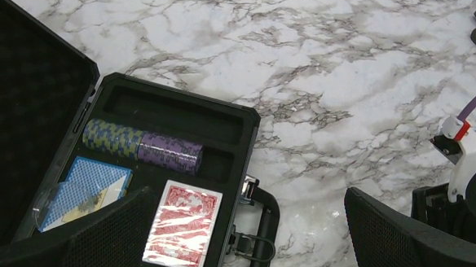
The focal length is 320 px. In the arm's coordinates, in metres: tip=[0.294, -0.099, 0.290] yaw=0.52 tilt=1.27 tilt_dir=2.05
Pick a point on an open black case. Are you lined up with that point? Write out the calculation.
Open black case: pixel (175, 95)
Spot straight below the gripper: (233, 249)
Offset right in the picture: about -0.081 m
Offset up in the picture: about 0.189 m
Picture right, in the arm's axes = (cos(yaw), sin(yaw)) = (cos(0.52), sin(0.52)) = (0.868, 0.497)
Picture up, in the arm's axes = (-sin(yaw), cos(yaw)) = (-0.497, 0.868)
Move = offset right * picture right + offset up * picture up = -0.081 * (0.868, 0.497) + 0.189 * (-0.497, 0.868) = (-0.164, 0.124) m
New position = tip + move = (0.294, -0.099) + (-0.164, 0.124) = (0.130, 0.025) m
Distance to move = sqrt((-0.164)^2 + 0.124^2) = 0.206 m
Lined up (within 0.02 m)? 0.206 >= 0.02, so no
